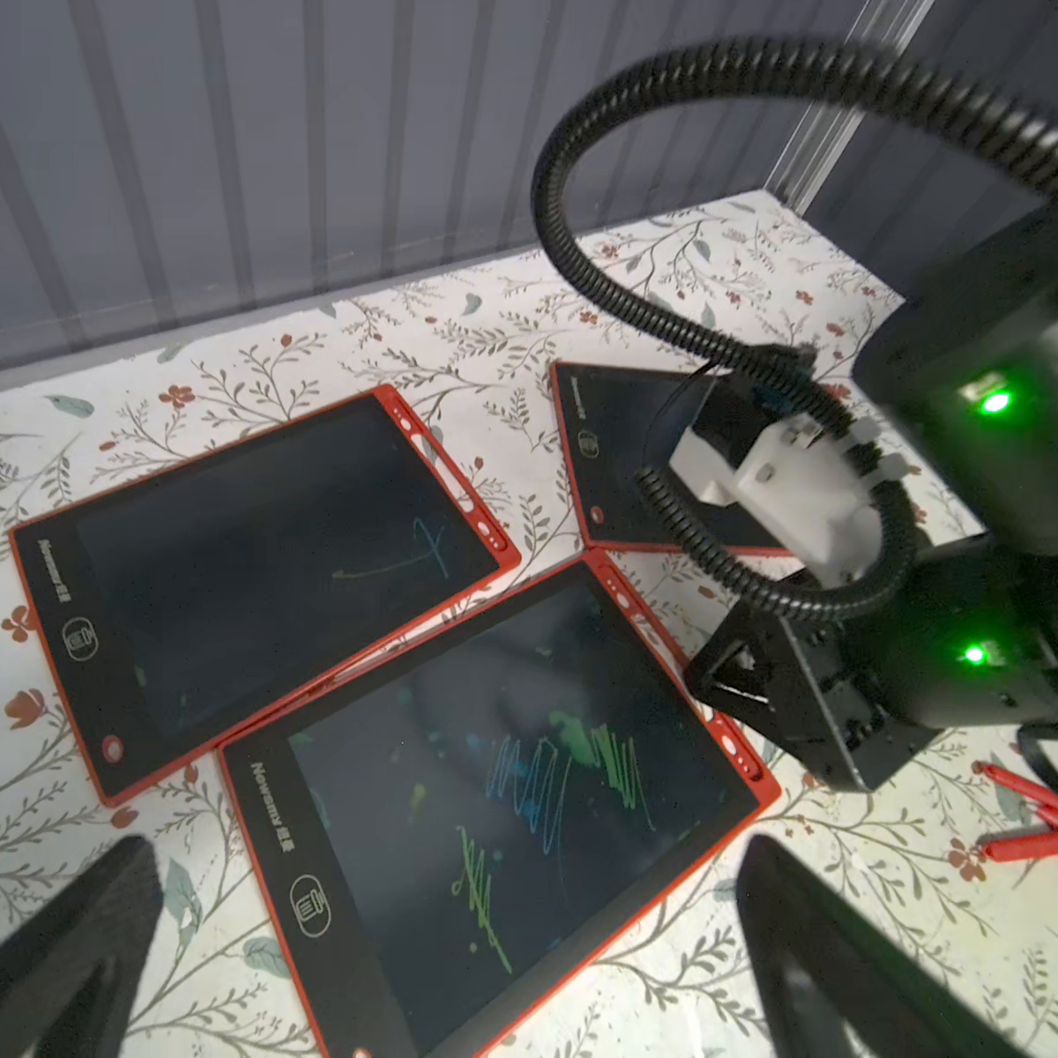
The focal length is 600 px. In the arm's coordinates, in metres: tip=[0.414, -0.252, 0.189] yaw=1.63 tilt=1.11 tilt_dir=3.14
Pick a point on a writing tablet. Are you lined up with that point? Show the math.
Writing tablet: pixel (612, 402)
Where the gripper would land, going straight down: (389, 938)
Gap right in the image ≈ 0.134 m
Gap up in the image ≈ 0.287 m
Image right, in the arm's axes = (cos(yaw), sin(yaw)) = (cos(1.63), sin(1.63)) = (-0.059, 0.998)
Image up, in the arm's axes = (-sin(yaw), cos(yaw)) = (-0.998, -0.059)
Move = gap right * image right + gap up * image up = 0.134 * (-0.059, 0.998) + 0.287 * (-0.998, -0.059) = (-0.294, 0.117) m
Target = tip + move = (0.414, -0.252) + (-0.294, 0.117) = (0.120, -0.135) m
Length of the move = sqrt((-0.294)^2 + 0.117^2) = 0.316 m
Lined up (within 0.02 m)? 0.316 >= 0.02, so no
